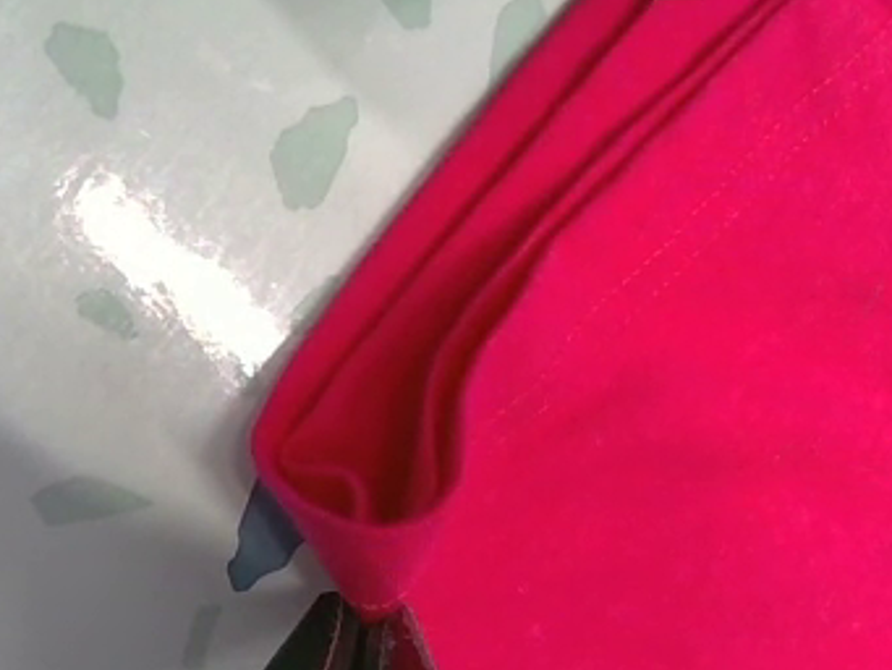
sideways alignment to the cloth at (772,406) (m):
right: 0.072
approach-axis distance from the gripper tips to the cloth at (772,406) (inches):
1.9
